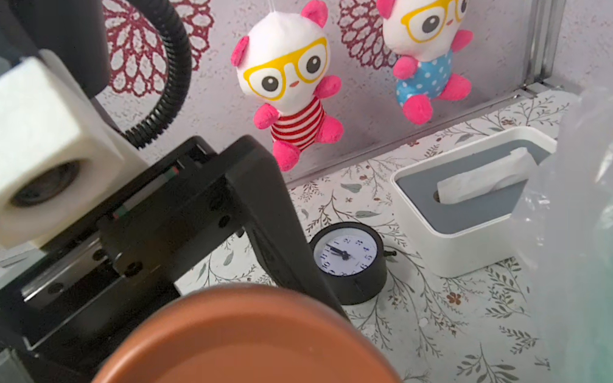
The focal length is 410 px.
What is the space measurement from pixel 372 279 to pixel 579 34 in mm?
517

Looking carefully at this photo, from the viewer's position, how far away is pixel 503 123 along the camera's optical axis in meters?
0.66

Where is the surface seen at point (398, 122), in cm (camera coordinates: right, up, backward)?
(15.3, 10.9, -74.8)

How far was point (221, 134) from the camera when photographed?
0.66 metres

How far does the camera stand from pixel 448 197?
1.542ft

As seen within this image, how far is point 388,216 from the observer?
55.8 cm

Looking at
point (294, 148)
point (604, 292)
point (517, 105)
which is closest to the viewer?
point (604, 292)

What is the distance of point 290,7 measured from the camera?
603mm

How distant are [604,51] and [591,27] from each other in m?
0.04

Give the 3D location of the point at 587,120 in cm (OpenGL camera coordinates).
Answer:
(10.9, 2.5, -18.1)

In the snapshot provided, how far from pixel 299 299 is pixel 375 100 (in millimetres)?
660

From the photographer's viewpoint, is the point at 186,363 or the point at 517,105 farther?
the point at 517,105

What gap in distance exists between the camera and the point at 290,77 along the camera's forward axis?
0.53 m

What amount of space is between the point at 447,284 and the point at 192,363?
424 millimetres

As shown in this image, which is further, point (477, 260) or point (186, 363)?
point (477, 260)

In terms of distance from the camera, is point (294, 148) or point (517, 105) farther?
point (517, 105)

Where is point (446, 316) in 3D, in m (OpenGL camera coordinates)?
(0.138, -0.120, -0.432)

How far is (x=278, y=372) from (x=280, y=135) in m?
0.52

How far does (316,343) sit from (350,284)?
37.0 cm

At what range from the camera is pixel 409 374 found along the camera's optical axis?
393mm

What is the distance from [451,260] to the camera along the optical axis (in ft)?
1.48

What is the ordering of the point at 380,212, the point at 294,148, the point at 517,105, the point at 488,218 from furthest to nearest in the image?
1. the point at 517,105
2. the point at 294,148
3. the point at 380,212
4. the point at 488,218

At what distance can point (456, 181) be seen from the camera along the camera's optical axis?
0.46 m
